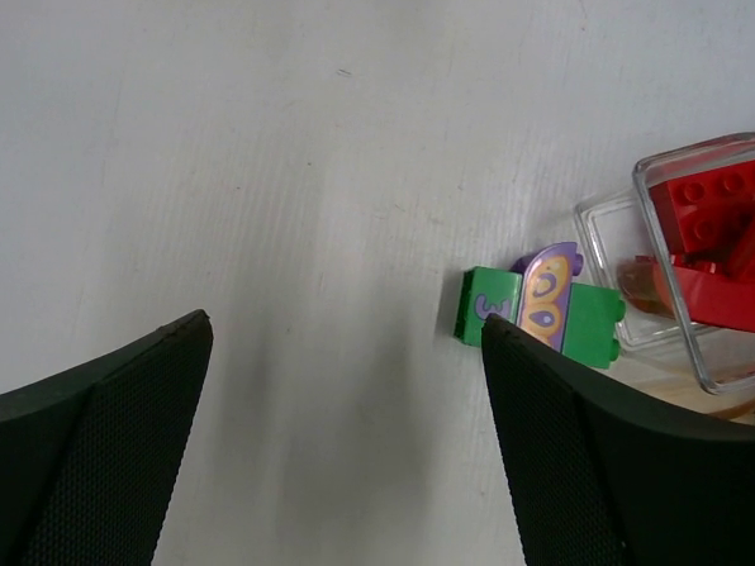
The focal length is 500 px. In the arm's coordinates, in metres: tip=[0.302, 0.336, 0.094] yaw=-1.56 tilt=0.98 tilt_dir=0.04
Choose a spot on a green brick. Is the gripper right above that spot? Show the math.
Green brick: at (597, 309)
Spot straight below the gripper: (359, 321)
Error right in the image ≈ 0.095 m
Error up in the image ≈ 0.005 m
Image right, in the arm's axes = (cos(yaw), sin(yaw)) = (cos(-1.56), sin(-1.56)) = (0.011, -1.000)
Image up, in the arm's axes = (-sin(yaw), cos(yaw)) = (1.000, 0.011)
Move = error right × image right + error up × image up = 0.095 × (0.011, -1.000) + 0.005 × (1.000, 0.011) = (0.006, -0.095) m
Goal = tip + move = (0.302, 0.336) + (0.006, -0.095) = (0.308, 0.241) m
Length of the move = √(0.006² + (-0.095)²) = 0.095 m
Lined up (within 0.02 m)? 0.095 ≥ 0.02, so no
